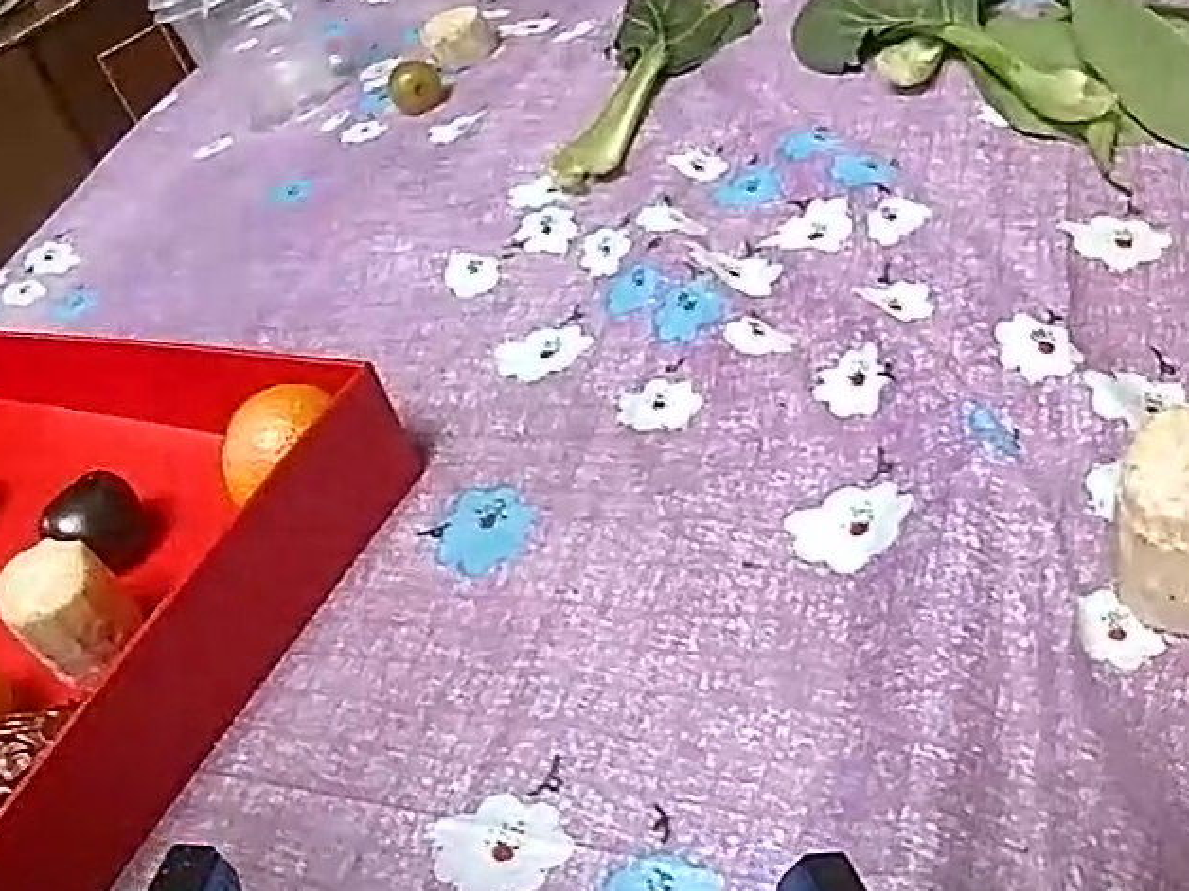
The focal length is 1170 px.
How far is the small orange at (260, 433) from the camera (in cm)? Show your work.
Real span ≈ 2.9 cm
Edges: (223, 477), (303, 383)
Span in the image = √((303 − 223)² + (477 − 383)²) = 123 px
Distance = focal length × real span / span in the image = 1170 × 2.9 / 123 = 27.6 cm
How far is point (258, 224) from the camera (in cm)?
44.4
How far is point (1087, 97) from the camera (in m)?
0.276
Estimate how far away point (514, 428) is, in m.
0.289
